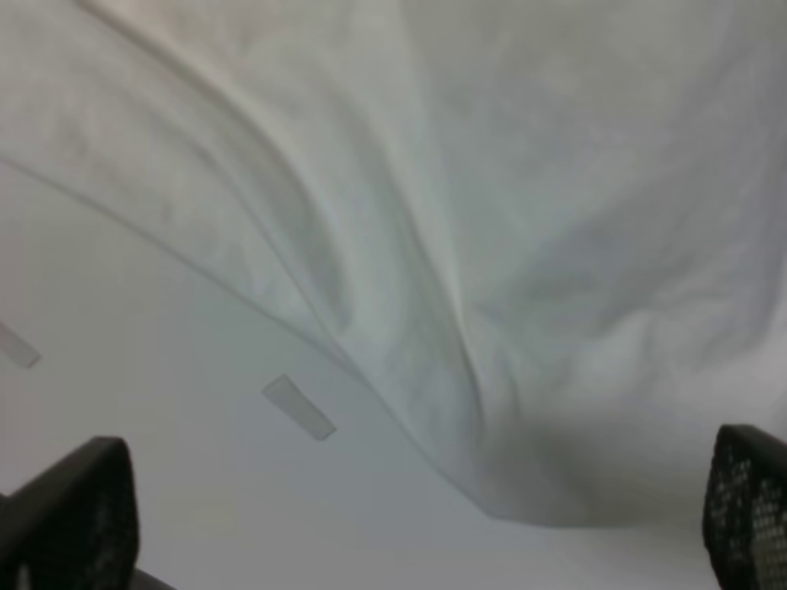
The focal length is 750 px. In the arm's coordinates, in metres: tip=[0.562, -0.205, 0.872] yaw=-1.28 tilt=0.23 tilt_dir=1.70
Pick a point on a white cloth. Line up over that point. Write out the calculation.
White cloth: at (509, 203)
Spot straight below the gripper: (482, 251)
Offset right in the picture ≈ 0.008 m
Offset up in the picture ≈ 0.016 m
Picture right, in the arm's axes = (cos(yaw), sin(yaw)) = (cos(-1.28), sin(-1.28)) = (0.287, -0.958)
Picture up, in the arm's axes = (-sin(yaw), cos(yaw)) = (0.958, 0.287)
Move = offset right × picture right + offset up × picture up = 0.008 × (0.287, -0.958) + 0.016 × (0.958, 0.287) = (0.018, -0.003) m
Target = tip + move = (0.562, -0.205) + (0.018, -0.003) = (0.580, -0.208) m
Length of the move = √(0.018² + (-0.003)²) = 0.018 m
Lined up to begin with (within 0.02 m)? 0.018 < 0.02, so yes
